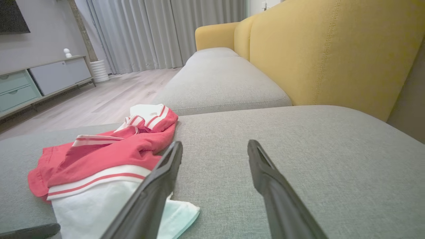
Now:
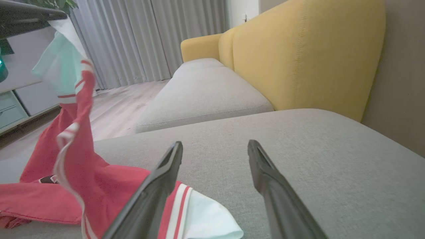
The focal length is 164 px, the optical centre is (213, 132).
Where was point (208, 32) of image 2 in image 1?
[224, 20]
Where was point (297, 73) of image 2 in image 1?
[323, 66]
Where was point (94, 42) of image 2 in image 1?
[108, 25]
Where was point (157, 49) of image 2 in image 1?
[171, 35]
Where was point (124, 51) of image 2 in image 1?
[137, 36]
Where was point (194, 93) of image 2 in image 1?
[208, 82]
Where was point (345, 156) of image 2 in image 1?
[380, 162]
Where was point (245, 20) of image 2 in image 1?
[264, 9]
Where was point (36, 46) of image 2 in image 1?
[52, 26]
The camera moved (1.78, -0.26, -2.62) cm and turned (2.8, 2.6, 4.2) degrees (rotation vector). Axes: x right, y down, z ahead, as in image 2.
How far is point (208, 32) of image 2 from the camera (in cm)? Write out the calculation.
Same point in image 1: (224, 20)
Lens distortion: small
Corrected for the turn = (224, 20) rotated by (-2.8, -2.6, -4.2) degrees = (209, 31)
Parallax in x = 209 - 208 = 1 px, too small to triangulate
Depth by eye: about 322.9 cm
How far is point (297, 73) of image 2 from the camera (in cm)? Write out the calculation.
Same point in image 1: (323, 66)
Lens distortion: small
Corrected for the turn = (323, 66) rotated by (-2.8, -2.6, -4.2) degrees = (306, 70)
Parallax in x = 306 - 297 = 9 px, too small to triangulate
Depth by eye: about 52.4 cm
